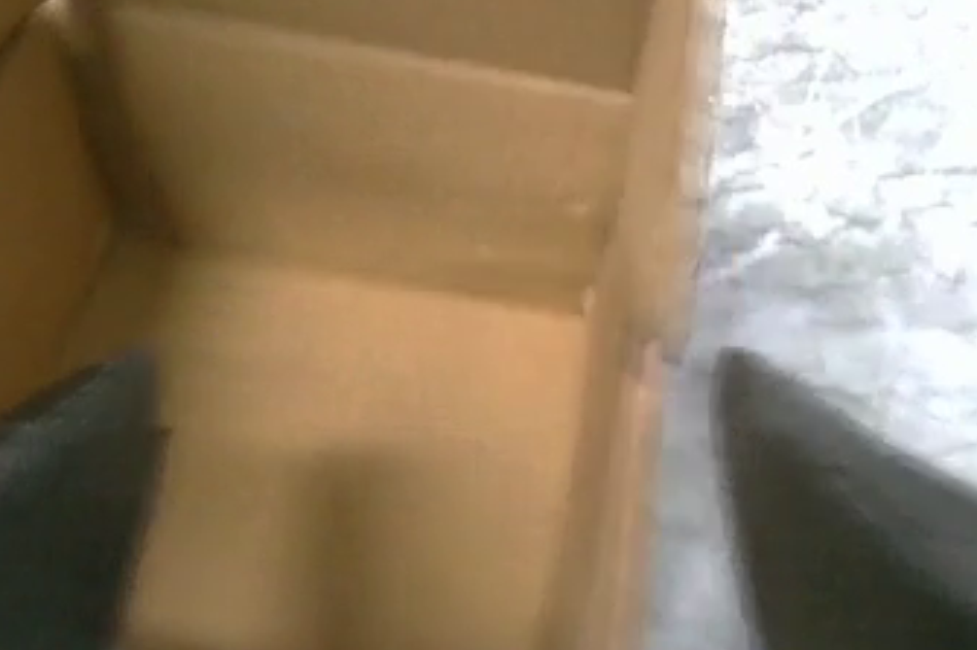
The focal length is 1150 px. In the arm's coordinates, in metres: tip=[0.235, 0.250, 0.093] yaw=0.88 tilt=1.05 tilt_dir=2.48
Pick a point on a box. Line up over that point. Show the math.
Box: pixel (287, 77)
Going straight down, the gripper lands at: (467, 402)
Offset right in the picture ~ -0.028 m
Offset up in the picture ~ 0.051 m
Picture right, in the arm's axes = (cos(yaw), sin(yaw)) = (cos(0.88), sin(0.88)) = (0.637, 0.771)
Picture up, in the arm's axes = (-sin(yaw), cos(yaw)) = (-0.771, 0.637)
Move = offset right * picture right + offset up * picture up = -0.028 * (0.637, 0.771) + 0.051 * (-0.771, 0.637) = (-0.057, 0.011) m
Goal = tip + move = (0.235, 0.250) + (-0.057, 0.011) = (0.178, 0.261) m
Length of the move = sqrt((-0.057)**2 + 0.011**2) = 0.058 m
Lined up to begin with (within 0.02 m)? 0.058 >= 0.02, so no
